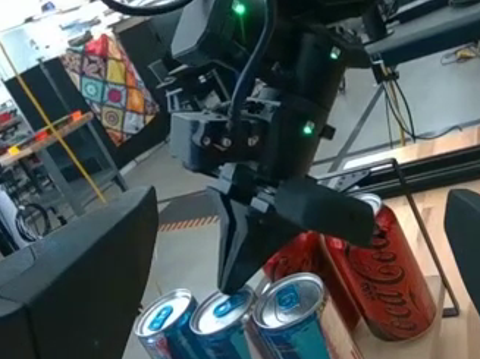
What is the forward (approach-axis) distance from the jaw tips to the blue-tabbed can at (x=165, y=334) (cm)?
around 18.5 cm
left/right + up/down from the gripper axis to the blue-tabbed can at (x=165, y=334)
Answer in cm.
left: 8.2 cm; down: 21.7 cm
